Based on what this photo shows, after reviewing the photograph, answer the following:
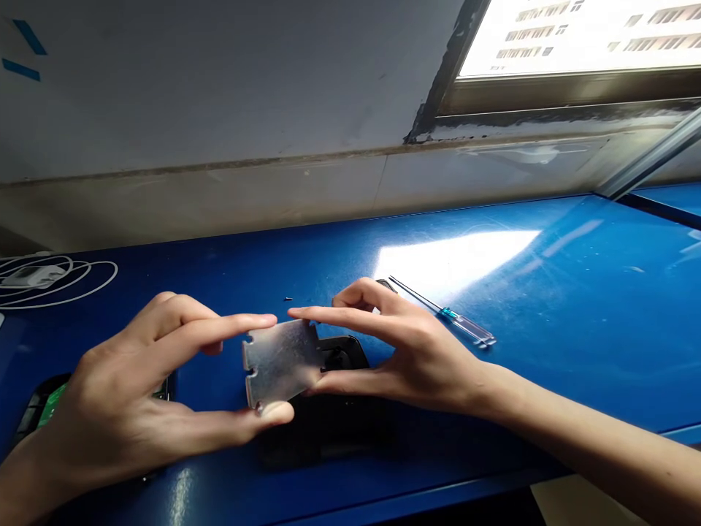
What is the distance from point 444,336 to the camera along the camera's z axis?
0.165 m

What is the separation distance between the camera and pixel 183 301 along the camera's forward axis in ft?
0.338

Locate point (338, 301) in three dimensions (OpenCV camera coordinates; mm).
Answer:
(-10, 40, 183)

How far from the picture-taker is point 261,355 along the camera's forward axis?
0.117 meters

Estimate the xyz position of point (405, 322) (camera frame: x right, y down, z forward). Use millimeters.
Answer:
(33, 50, 160)

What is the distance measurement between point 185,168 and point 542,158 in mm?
867

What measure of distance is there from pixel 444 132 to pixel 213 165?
0.359 metres

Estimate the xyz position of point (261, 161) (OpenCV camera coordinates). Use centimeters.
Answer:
(-13.3, -20.1, 32.0)

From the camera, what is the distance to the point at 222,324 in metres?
0.104

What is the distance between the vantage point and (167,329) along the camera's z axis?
3.81 inches

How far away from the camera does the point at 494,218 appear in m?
0.472

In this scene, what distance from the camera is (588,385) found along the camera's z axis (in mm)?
257

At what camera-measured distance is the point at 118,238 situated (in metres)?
0.327

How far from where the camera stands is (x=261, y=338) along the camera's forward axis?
11.9 centimetres
